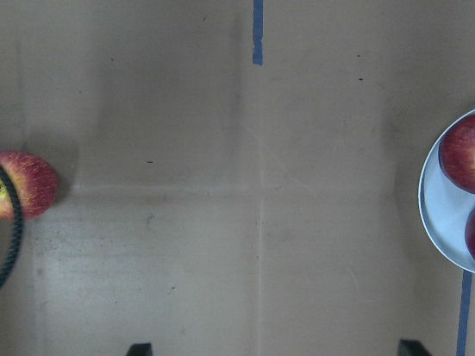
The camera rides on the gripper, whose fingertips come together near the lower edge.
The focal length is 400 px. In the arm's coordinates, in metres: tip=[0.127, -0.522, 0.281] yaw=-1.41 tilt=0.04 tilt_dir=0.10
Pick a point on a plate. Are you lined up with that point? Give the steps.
Plate: pixel (445, 204)
Spot straight below the gripper: (256, 245)
Gap right in the image ≈ 0.202 m
Gap up in the image ≈ 0.040 m
Image right, in the arm's axes = (cos(yaw), sin(yaw)) = (cos(-1.41), sin(-1.41)) = (0.160, -0.987)
Image up, in the arm's axes = (-sin(yaw), cos(yaw)) = (0.987, 0.160)
Move = gap right × image right + gap up × image up = 0.202 × (0.160, -0.987) + 0.040 × (0.987, 0.160) = (0.072, -0.193) m
Target = tip + move = (0.127, -0.522) + (0.072, -0.193) = (0.199, -0.715) m
Distance to move = √(0.072² + (-0.193)²) = 0.206 m
Lined up (within 0.02 m)? 0.206 ≥ 0.02, so no
